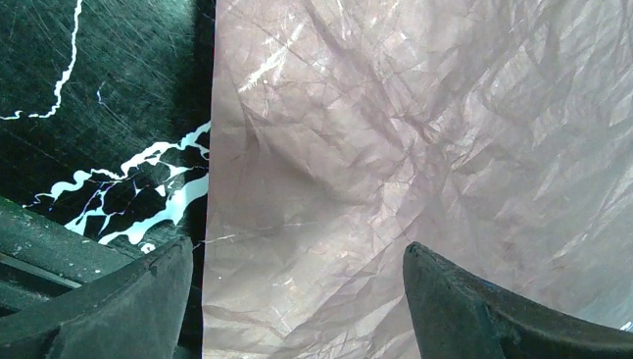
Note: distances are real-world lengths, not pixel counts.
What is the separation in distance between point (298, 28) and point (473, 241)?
0.511ft

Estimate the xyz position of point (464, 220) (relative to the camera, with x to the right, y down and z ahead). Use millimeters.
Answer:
(76, 21, 220)

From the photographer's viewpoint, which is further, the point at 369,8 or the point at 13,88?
the point at 369,8

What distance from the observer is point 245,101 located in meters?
0.142

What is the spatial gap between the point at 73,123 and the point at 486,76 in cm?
16.0

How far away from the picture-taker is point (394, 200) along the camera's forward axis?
18.5 cm

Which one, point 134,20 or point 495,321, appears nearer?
point 495,321

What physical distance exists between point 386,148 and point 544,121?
0.096 m

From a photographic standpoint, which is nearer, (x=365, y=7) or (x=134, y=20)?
(x=134, y=20)

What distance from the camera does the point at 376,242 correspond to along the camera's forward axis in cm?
18.5

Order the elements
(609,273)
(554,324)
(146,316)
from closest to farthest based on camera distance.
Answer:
(554,324)
(146,316)
(609,273)

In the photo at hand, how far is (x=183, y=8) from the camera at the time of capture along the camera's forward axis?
126 millimetres

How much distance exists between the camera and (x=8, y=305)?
145mm

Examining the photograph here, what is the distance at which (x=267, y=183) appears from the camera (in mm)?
156

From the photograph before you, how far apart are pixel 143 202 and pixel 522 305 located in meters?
0.122

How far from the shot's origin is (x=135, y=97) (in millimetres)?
131

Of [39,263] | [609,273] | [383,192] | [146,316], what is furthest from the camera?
[609,273]

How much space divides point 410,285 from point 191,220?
0.083 m

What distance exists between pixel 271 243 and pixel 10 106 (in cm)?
9.4

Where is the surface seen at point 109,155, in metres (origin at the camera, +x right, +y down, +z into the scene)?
(-0.067, -0.008, 0.136)

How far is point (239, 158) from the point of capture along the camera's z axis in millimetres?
150

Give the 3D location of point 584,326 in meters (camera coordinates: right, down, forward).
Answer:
(0.050, 0.027, 0.078)

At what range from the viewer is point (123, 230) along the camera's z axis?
150 millimetres
